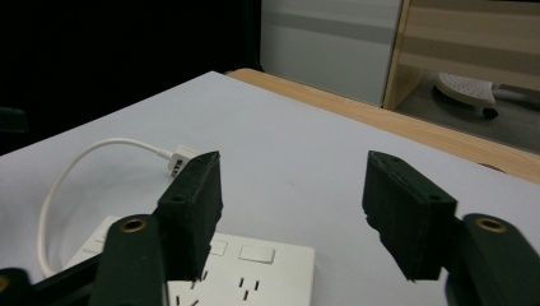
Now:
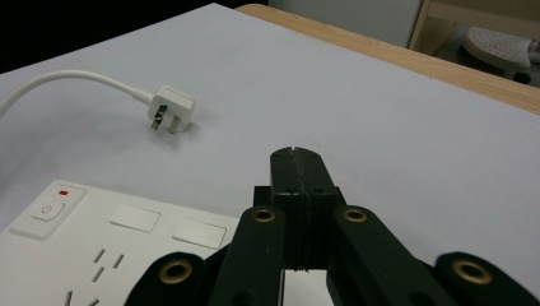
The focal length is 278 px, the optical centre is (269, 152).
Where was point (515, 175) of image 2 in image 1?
hidden
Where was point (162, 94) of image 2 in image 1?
[179, 152]
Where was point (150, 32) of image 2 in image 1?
[162, 98]
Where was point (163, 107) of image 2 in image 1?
[179, 161]
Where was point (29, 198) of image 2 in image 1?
[84, 231]
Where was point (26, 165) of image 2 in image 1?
[78, 208]
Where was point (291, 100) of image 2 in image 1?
[272, 150]
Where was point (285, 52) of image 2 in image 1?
[269, 112]
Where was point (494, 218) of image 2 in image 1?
hidden
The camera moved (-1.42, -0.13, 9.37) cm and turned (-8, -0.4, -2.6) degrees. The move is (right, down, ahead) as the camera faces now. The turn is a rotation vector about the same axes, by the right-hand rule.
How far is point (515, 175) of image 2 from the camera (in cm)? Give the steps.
Same point in image 1: hidden, so can't triangulate
Depth: about 21.2 cm
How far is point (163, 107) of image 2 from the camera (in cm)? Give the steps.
Same point in image 1: (179, 161)
Lens distortion: small
Without the rotation = (179, 161) rotated by (8, 0.4, 2.6) degrees = (181, 118)
Shift in x = 181 - 163 = 18 px
Pixels from centre = 181 - 269 = -88 px
Depth = (focal length * move right - pixels from centre * move ahead) / shift = (278 * (-1.42) - (-88) * 9.37) / 18 = (-394.76 - (-824.56)) / 18 = 429.8 / 18 = 23.9 cm
